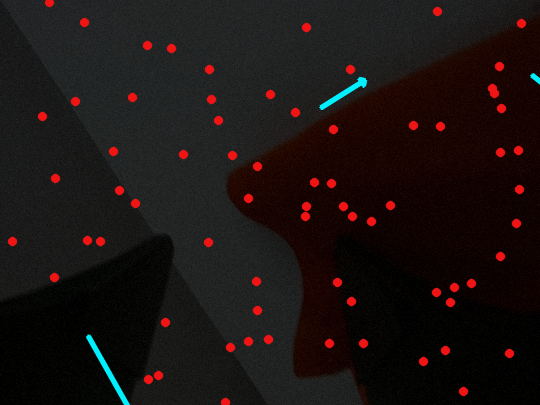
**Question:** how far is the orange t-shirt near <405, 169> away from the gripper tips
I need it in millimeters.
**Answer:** about 75 mm

